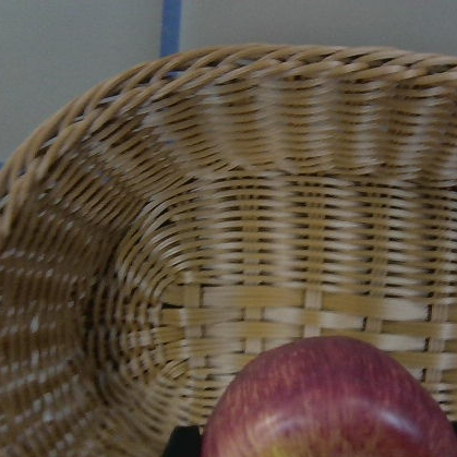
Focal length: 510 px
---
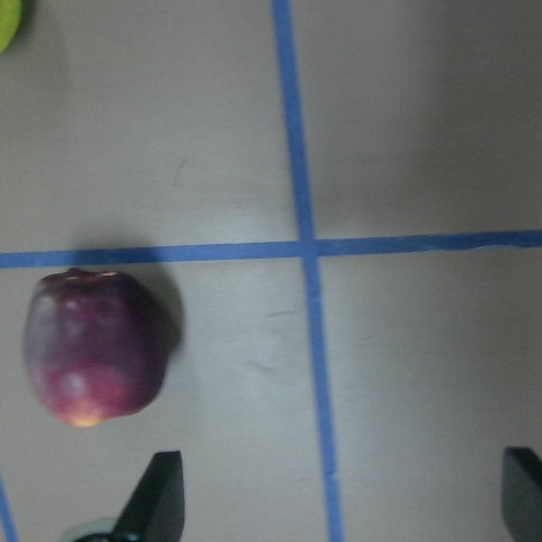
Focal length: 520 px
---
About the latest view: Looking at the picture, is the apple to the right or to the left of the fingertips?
left
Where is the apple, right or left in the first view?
right
